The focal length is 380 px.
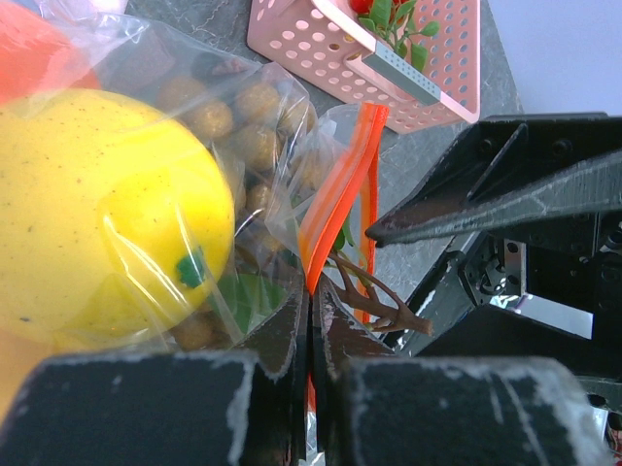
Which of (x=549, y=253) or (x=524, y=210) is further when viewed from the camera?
(x=549, y=253)

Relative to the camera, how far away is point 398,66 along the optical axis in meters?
0.269

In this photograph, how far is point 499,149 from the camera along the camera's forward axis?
0.537 feet

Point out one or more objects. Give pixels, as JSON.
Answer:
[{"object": "yellow fruit", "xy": [107, 215]}, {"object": "strip", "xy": [327, 209]}]

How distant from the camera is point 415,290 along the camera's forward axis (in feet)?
1.306

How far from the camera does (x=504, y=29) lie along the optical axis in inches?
24.26

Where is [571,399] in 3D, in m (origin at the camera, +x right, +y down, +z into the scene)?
(0.021, 0.014, 0.031)

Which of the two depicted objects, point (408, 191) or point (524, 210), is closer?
point (524, 210)

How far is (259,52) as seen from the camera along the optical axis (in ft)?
0.957

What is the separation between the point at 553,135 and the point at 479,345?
9.8cm

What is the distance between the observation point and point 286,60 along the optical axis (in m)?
0.293

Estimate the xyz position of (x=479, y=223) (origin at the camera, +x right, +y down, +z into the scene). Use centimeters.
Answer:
(5.6, -0.3, 12.9)

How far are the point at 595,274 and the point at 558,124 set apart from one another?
0.073m

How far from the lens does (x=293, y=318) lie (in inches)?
3.87

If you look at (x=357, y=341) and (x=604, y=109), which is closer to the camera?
(x=357, y=341)

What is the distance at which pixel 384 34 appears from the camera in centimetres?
35.7

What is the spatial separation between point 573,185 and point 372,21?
0.294 m

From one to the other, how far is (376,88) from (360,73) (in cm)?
2.6
